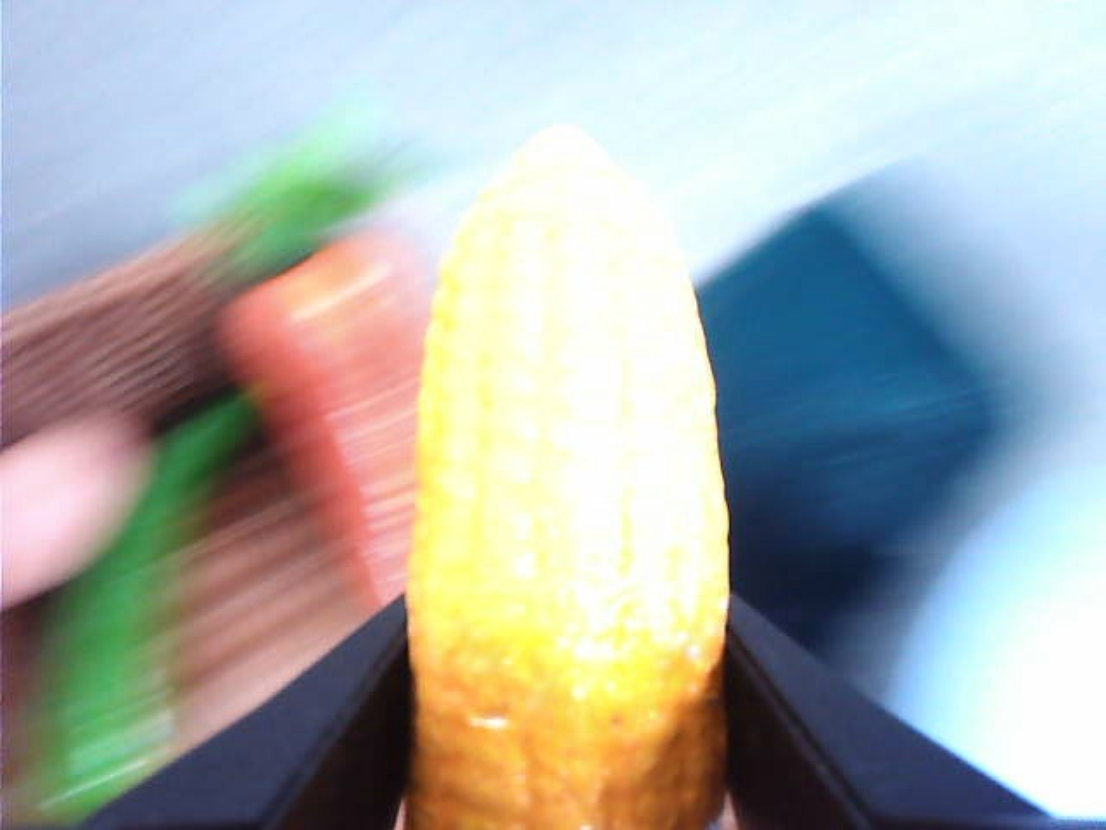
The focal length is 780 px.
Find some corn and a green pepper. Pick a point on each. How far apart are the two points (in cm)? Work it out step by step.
Corn: at (571, 583), depth ≈ 8.2 cm
Green pepper: at (106, 701), depth ≈ 23.3 cm
Gap in the image plane ≈ 15.2 cm
Depth gap = 23.3 − 8.2 = 15.1 cm
Straight-line distance = √(gap in the image plane² + depth gap²) = √(15.2² + 15.1²) = 21.4 cm
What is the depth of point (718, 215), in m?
0.407
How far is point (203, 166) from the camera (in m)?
0.341
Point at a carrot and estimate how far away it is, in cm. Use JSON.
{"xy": [320, 341], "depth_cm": 25.5}
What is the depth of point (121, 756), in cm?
23.1
